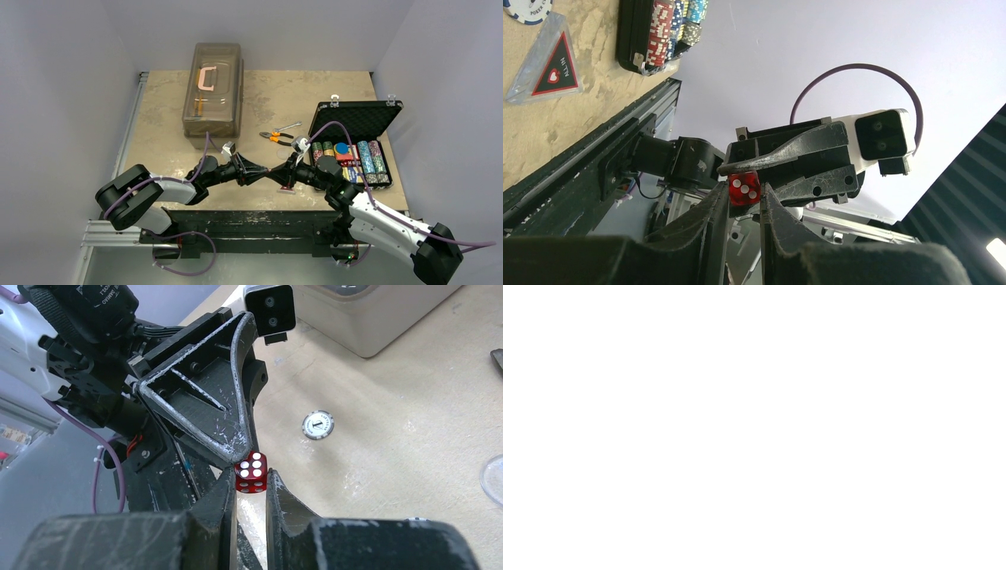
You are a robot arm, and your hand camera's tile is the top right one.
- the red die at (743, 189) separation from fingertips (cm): 0.3
